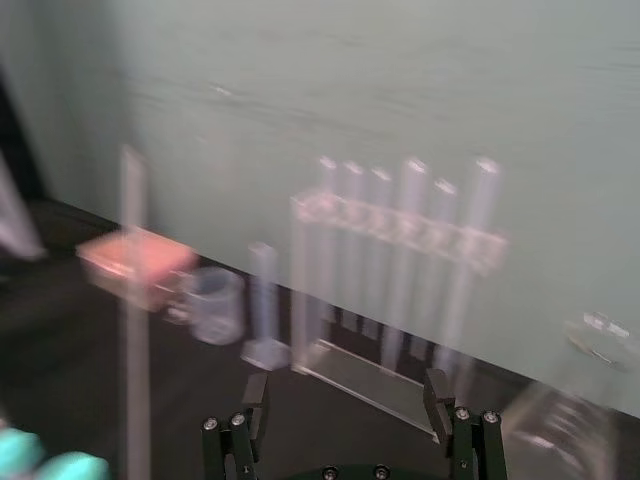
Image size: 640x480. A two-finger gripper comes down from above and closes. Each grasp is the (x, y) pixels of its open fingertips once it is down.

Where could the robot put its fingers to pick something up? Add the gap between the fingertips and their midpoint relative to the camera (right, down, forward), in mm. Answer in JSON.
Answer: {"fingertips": [[244, 287], [282, 267]], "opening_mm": 48, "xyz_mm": [-57, 29, 377]}

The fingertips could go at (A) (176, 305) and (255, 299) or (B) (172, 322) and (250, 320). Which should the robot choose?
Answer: A

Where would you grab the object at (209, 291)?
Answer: [[178, 311], [251, 298]]

